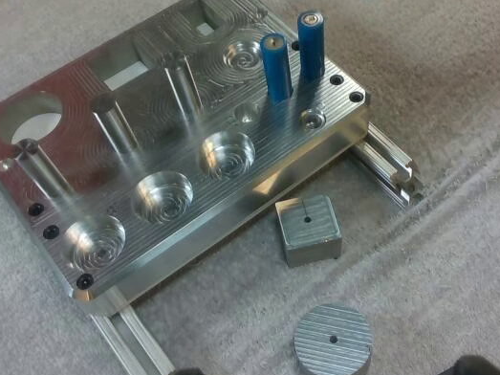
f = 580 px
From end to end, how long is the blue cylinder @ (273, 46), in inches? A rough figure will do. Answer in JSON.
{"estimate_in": 2}
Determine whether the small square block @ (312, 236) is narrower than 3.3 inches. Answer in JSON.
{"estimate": true}
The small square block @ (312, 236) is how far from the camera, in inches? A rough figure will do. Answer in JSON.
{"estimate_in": 16}
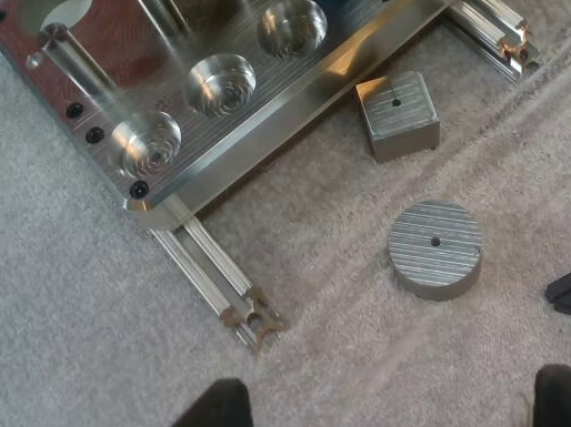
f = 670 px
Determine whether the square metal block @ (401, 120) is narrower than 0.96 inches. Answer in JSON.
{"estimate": false}
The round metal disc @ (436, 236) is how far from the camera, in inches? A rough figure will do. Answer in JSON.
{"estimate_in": 14}
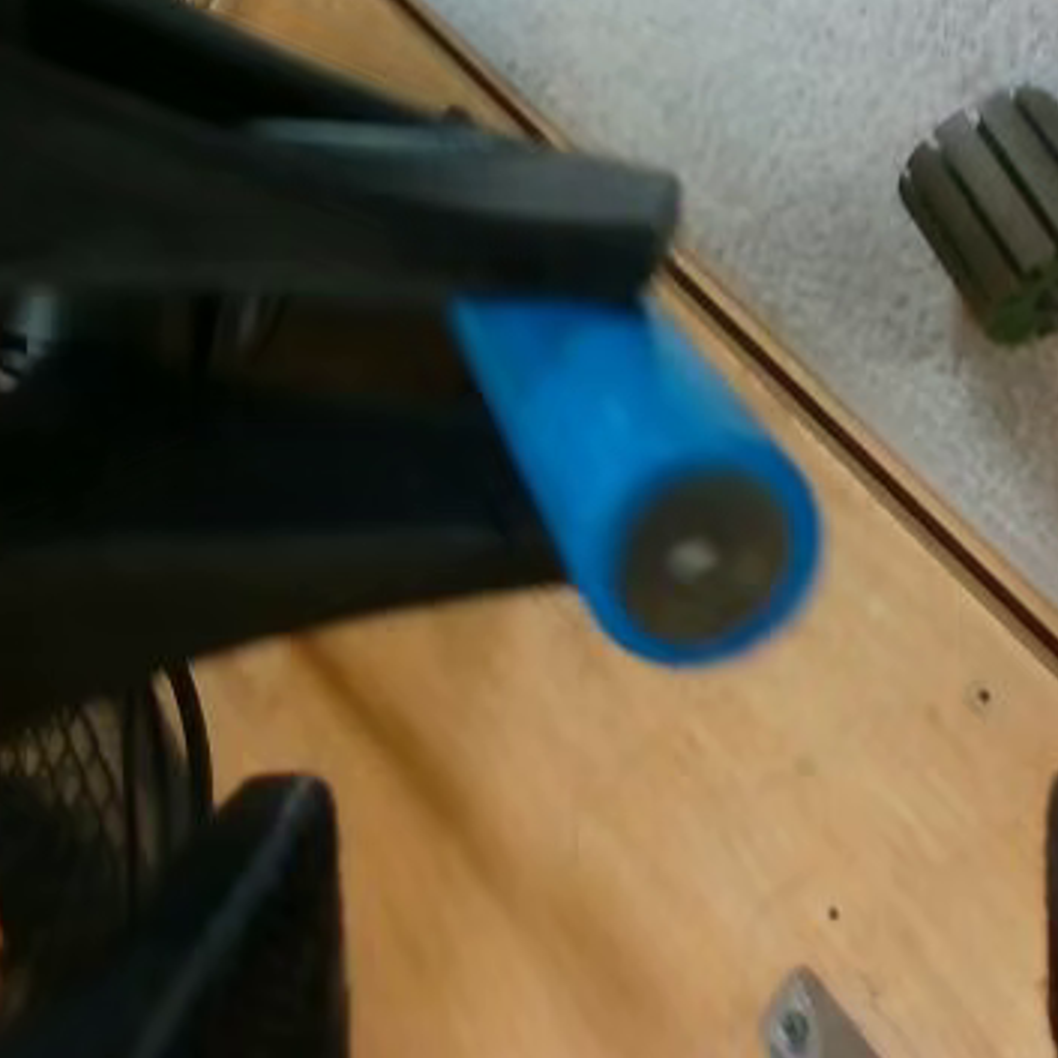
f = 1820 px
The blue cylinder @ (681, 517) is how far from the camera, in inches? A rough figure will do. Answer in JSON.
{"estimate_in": 5}
